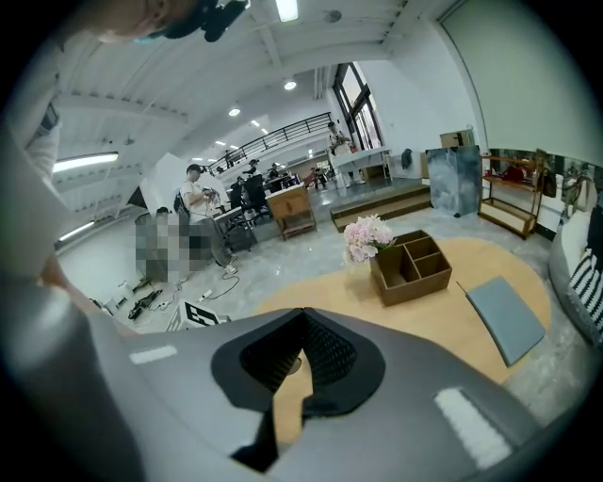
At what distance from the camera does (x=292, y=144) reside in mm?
4208

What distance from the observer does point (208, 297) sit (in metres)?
1.489

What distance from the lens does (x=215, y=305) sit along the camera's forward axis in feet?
4.322

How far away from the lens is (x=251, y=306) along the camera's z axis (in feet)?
3.795

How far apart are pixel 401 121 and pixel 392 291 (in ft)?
10.364

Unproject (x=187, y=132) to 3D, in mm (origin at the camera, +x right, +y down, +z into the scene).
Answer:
(-2256, -2090, 1926)

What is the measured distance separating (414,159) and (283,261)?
8.837ft

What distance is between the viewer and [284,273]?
4.739 ft

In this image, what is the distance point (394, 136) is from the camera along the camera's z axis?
2.241 meters

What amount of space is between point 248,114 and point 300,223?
423.8 centimetres

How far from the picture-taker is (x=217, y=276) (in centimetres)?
194.6

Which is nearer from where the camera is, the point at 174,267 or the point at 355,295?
the point at 355,295

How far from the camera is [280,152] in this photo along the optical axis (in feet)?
14.188

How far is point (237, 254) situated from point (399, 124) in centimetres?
390.7

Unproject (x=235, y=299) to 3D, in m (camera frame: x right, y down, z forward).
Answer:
(-0.698, 0.622, 1.309)

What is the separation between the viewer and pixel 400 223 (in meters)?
1.483

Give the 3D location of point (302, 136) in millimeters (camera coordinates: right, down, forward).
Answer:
(-19, -3391, 4089)

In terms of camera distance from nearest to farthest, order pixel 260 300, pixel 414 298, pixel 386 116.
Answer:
pixel 414 298 → pixel 260 300 → pixel 386 116

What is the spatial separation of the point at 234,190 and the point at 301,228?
6.026 feet

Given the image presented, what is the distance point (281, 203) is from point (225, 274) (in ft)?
4.304

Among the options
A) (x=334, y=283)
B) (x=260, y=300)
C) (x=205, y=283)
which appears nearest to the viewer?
(x=334, y=283)

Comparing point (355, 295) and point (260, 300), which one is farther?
point (260, 300)

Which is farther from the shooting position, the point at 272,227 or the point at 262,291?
the point at 272,227
